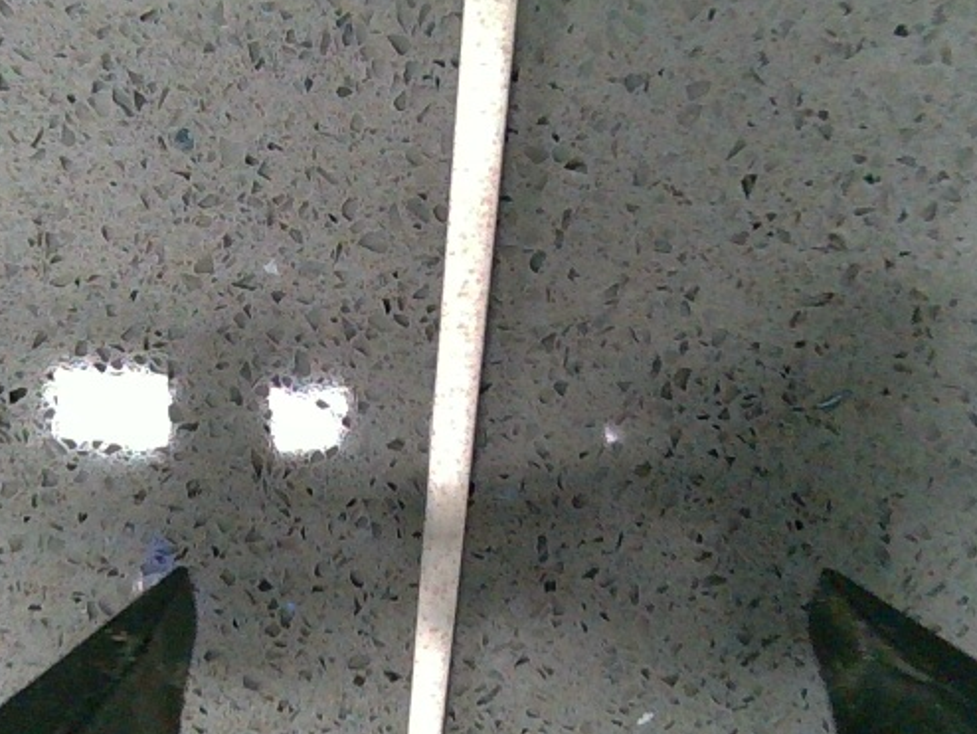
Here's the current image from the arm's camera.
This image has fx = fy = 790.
(1) Tell me whether the hand should shift up or down, as the wrist camera sees it, to point at the chopstick at (461, 327).
Solution: up
